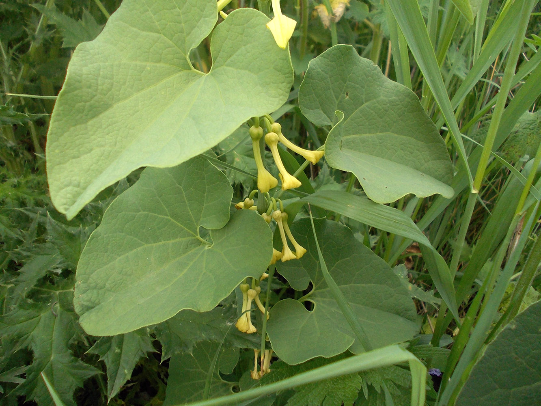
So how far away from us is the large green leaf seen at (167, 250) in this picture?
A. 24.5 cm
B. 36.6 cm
A.
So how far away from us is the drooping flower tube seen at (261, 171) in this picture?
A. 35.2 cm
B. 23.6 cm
B.
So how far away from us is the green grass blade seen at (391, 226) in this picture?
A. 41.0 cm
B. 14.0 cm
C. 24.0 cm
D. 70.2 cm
C.
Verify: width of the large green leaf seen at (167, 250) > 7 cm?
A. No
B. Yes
B.
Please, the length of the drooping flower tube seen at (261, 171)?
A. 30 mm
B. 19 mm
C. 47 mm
A.
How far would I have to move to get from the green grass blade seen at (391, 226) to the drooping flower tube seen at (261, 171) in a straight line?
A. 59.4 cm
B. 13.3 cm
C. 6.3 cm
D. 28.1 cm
C.
